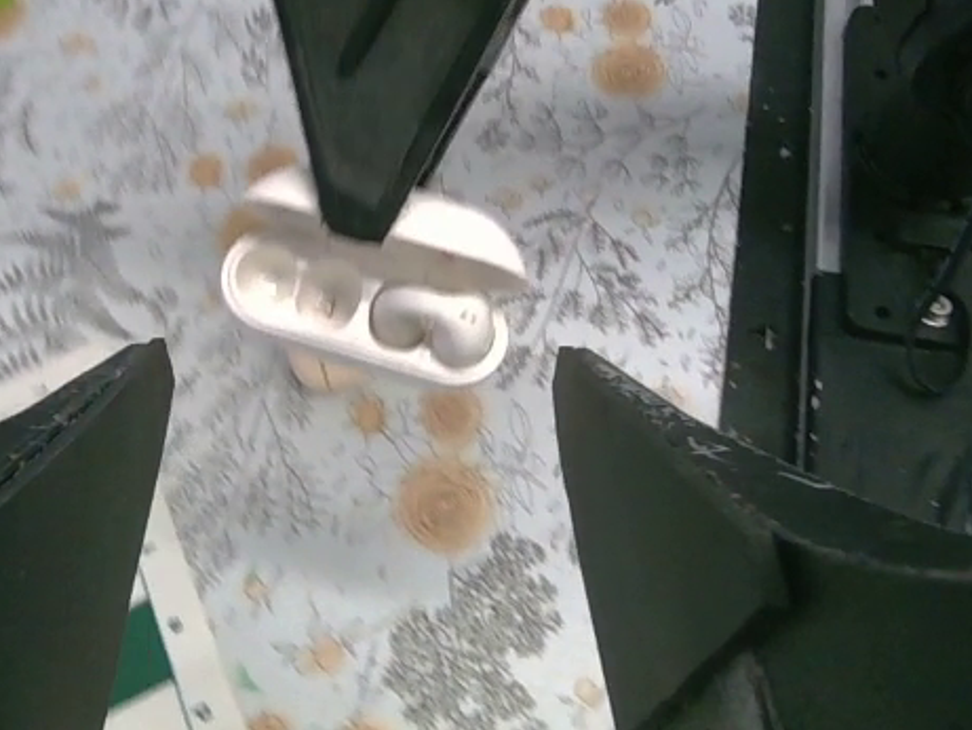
how much distance between gripper fingers and the glossy white case located at (370, 298)
A rough figure will do.
Answer:
6 centimeters
